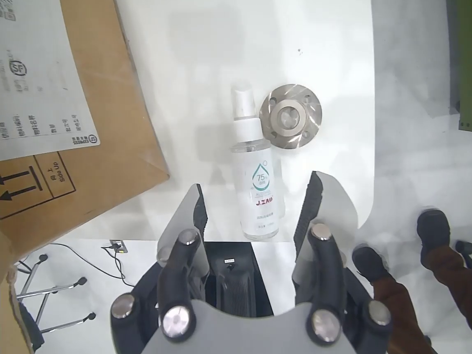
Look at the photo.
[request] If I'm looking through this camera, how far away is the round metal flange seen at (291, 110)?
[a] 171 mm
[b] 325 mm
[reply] [a] 171 mm
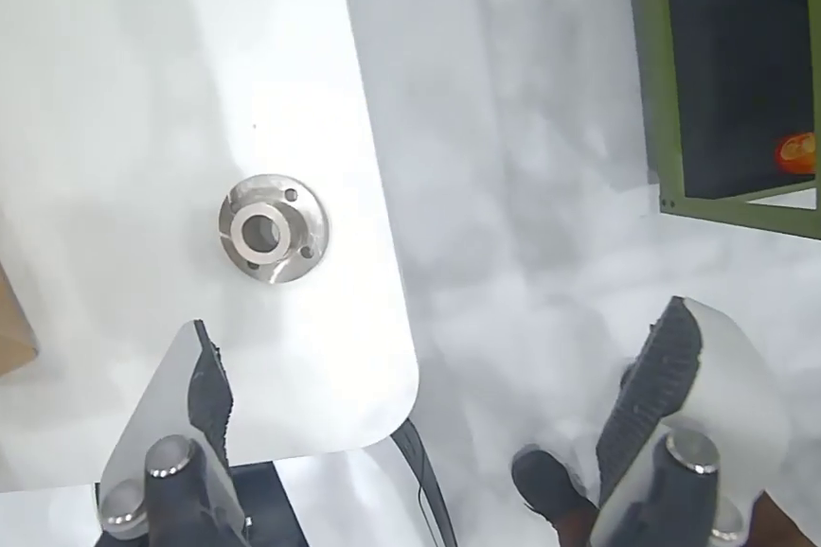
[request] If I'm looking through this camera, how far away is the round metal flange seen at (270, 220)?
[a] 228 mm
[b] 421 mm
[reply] [a] 228 mm
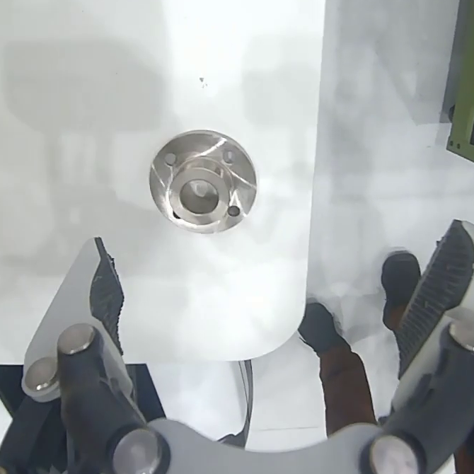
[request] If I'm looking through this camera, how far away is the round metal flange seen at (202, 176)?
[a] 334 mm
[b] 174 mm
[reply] [b] 174 mm
